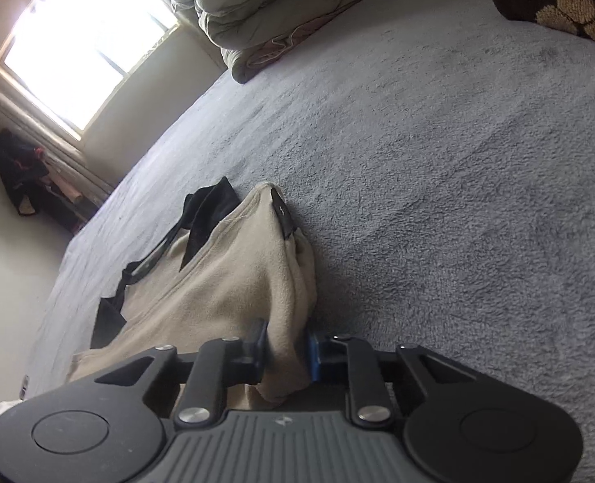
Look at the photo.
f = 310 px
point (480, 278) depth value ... 11 centimetres
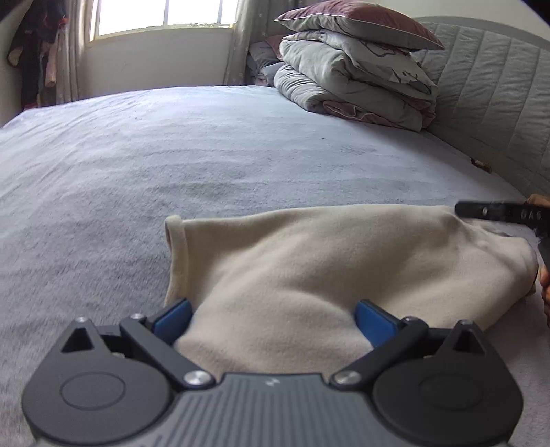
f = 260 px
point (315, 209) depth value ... 19 centimetres
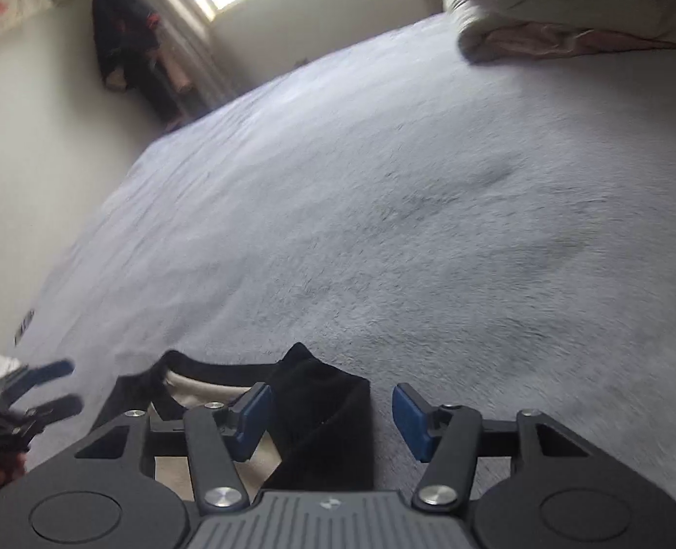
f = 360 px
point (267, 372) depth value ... 23 centimetres
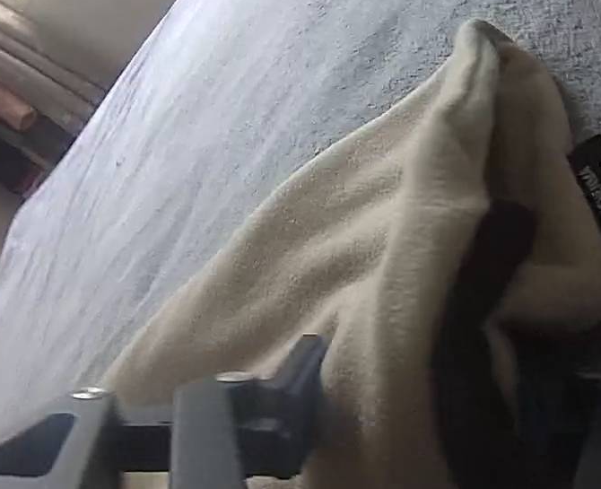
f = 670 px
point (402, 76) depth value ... 28 centimetres
